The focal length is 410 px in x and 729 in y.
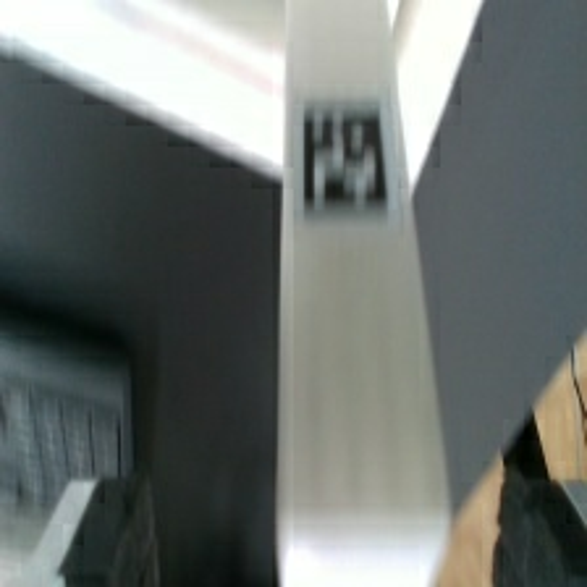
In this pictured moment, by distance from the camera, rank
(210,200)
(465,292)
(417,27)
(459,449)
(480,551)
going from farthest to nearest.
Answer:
1. (480,551)
2. (459,449)
3. (465,292)
4. (210,200)
5. (417,27)

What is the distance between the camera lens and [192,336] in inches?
10.82

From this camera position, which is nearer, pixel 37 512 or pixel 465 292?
pixel 465 292

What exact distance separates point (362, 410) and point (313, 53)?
0.061 m

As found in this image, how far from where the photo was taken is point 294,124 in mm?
102

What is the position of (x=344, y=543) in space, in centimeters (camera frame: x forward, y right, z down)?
(6.7, 0.8, 2.3)

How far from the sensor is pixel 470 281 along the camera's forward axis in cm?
25.0

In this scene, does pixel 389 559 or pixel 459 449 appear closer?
pixel 389 559

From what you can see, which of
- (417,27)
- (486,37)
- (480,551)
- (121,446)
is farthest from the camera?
(480,551)

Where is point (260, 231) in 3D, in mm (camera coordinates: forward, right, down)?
(235, -21, -18)

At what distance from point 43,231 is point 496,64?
0.246 meters

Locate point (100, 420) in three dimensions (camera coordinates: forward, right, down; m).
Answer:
(0.285, -0.135, 0.051)

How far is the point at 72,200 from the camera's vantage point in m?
0.229

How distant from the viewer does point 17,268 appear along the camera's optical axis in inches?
9.91

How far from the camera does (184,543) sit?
1.324ft

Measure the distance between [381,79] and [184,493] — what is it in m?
0.311

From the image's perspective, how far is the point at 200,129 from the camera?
172mm

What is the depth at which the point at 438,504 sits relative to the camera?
68 millimetres

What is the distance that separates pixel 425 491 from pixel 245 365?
22.5cm

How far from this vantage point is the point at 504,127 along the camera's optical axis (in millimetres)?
205

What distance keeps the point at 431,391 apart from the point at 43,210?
23.1 cm

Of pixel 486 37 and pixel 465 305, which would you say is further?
pixel 465 305
